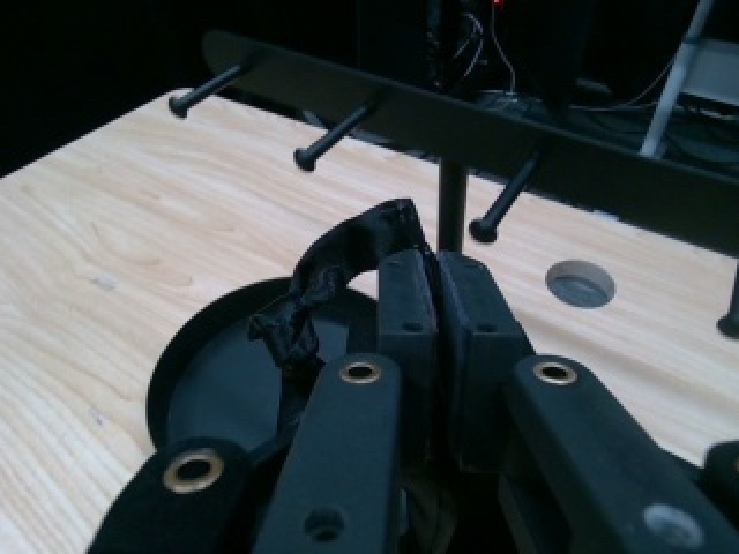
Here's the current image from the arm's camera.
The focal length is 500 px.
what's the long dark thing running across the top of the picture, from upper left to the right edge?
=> a black rack with pegs
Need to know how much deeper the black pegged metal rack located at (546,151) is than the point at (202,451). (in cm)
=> 9.9 cm.
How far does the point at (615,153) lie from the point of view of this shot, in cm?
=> 14.7 cm.
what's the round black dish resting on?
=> it's resting on the light wood tabletop.
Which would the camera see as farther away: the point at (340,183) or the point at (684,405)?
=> The point at (340,183).
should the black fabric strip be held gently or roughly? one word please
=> gently
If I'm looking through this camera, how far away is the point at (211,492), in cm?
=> 5.6 cm.
